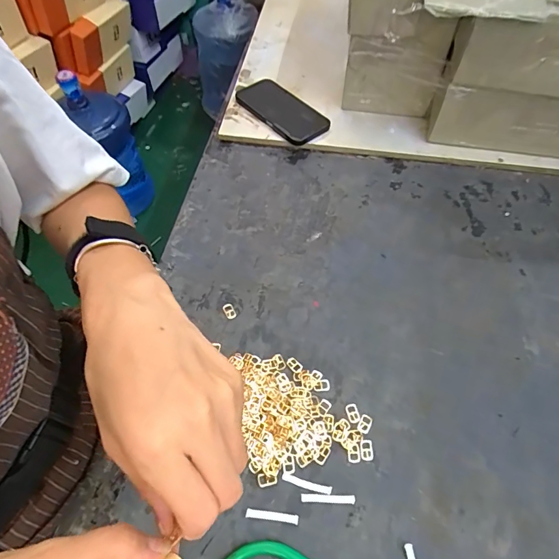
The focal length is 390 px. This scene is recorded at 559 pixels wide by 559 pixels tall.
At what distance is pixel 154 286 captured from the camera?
0.784 feet

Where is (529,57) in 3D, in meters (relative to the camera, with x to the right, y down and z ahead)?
(0.307, -0.274, 0.480)

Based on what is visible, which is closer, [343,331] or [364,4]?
[343,331]

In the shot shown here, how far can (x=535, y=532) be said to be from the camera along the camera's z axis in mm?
356

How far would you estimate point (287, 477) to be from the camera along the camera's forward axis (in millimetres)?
378

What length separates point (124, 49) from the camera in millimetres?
1502

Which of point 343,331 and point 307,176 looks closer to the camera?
point 343,331

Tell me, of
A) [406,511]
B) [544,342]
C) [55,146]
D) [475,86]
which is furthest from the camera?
[475,86]

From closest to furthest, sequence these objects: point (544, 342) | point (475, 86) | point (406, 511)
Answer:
point (406, 511), point (544, 342), point (475, 86)

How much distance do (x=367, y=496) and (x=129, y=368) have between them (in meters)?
0.289

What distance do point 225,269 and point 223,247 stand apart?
1.42 inches

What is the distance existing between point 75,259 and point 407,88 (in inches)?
21.72

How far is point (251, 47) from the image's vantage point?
783mm

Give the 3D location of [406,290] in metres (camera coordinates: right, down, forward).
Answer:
(0.161, 0.014, 0.494)

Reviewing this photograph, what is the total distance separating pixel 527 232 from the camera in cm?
53.5

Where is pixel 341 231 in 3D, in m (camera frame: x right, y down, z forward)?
(0.086, -0.067, 0.546)

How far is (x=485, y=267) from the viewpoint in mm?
515

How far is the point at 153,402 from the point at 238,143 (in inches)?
21.32

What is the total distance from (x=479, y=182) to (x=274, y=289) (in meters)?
0.361

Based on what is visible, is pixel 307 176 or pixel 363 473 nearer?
pixel 363 473

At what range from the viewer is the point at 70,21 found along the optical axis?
4.137ft

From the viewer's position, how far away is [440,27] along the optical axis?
0.516m

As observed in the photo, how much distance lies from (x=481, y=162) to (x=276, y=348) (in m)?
0.436
